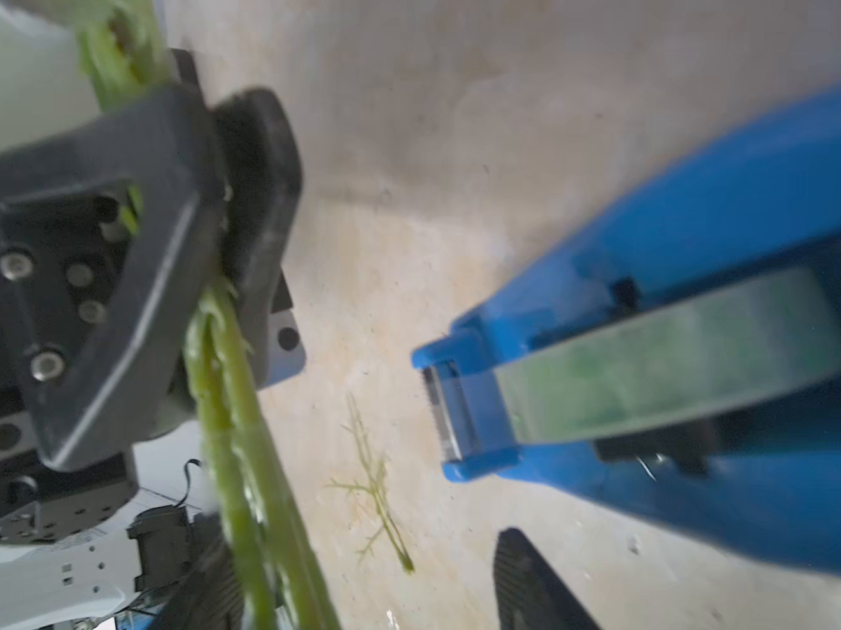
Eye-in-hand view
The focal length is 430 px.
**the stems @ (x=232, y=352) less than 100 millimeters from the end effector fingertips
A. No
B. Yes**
B

